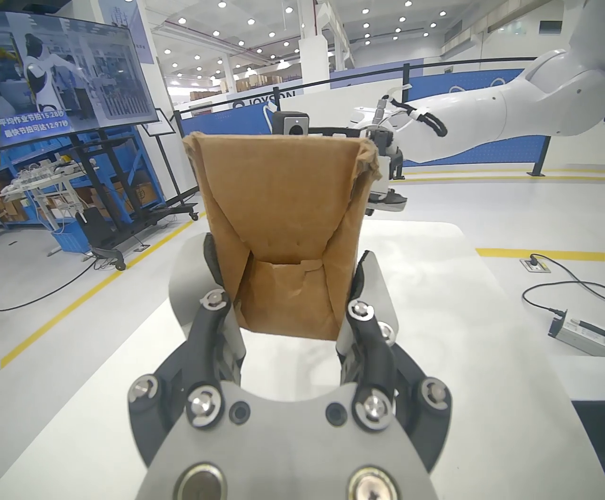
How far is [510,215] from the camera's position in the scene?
166.2 centimetres

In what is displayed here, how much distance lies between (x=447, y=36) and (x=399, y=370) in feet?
24.800

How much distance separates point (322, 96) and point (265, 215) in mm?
2990

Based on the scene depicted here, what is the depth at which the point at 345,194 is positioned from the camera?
0.089 metres

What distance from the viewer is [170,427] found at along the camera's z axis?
63 mm

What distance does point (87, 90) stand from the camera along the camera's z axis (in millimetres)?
1595

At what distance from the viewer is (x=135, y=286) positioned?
1.578 meters

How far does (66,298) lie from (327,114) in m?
3.018

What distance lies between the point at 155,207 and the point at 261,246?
3.084 metres

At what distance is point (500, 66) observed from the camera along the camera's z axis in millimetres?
1912

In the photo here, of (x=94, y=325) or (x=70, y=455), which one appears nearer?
(x=70, y=455)

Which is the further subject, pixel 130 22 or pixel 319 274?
pixel 130 22

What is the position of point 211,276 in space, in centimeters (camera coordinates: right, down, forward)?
(-3.3, 1.0, 9.6)

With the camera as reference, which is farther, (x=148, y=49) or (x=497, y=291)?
(x=148, y=49)

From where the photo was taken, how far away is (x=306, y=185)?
89mm

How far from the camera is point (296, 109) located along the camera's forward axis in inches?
103.72

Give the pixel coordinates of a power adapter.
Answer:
(576, 331)

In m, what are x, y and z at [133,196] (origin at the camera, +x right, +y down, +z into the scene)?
(-1.632, -0.605, 2.326)
